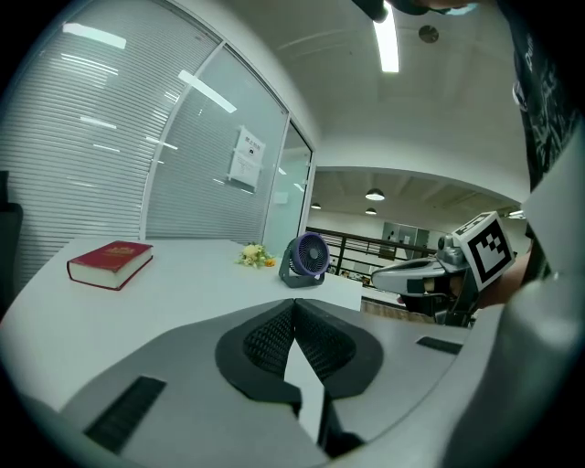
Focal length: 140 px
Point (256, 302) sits 13 inches from the camera.
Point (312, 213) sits 196 inches from the camera.
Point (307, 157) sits 90 inches from the camera.
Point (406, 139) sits 70 inches from the camera.
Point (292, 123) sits 65 inches from the camera.
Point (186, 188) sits 29 inches from the camera.
